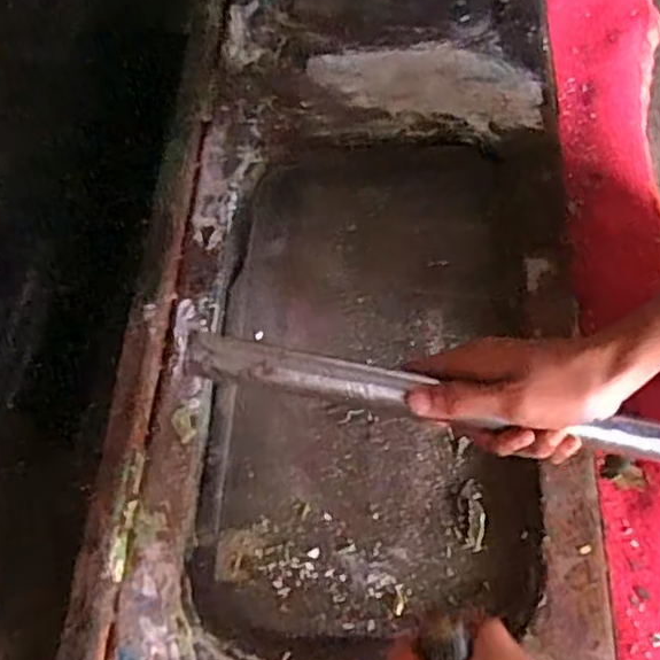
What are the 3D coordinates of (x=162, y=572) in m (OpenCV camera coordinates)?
(-0.121, 0.177, 0.561)

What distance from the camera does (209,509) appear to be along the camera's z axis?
1.918 ft

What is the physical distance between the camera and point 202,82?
758mm

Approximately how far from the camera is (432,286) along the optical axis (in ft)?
2.129

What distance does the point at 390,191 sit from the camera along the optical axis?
688 mm

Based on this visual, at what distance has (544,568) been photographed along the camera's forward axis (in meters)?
0.529

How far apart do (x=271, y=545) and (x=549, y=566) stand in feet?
0.688

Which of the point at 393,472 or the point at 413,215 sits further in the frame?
the point at 413,215

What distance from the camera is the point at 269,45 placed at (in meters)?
0.789

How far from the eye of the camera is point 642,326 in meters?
0.405

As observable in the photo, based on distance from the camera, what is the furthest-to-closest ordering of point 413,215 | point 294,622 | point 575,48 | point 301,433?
point 575,48, point 413,215, point 301,433, point 294,622

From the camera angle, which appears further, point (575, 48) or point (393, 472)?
point (575, 48)

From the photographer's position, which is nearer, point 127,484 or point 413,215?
point 127,484

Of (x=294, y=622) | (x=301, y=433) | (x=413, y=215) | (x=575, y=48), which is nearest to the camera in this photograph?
(x=294, y=622)

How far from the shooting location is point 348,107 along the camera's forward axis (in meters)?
0.731

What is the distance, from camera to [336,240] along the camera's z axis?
67.2 centimetres

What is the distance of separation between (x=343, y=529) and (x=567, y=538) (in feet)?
0.559

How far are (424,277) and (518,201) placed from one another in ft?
0.378

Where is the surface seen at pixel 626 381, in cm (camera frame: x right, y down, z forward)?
(16.9, 2.9, 40.1)

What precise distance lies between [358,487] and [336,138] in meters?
0.340

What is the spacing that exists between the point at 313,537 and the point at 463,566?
116 millimetres

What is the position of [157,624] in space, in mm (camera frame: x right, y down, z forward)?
(-120, 209, 544)

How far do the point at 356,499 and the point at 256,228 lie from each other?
261mm
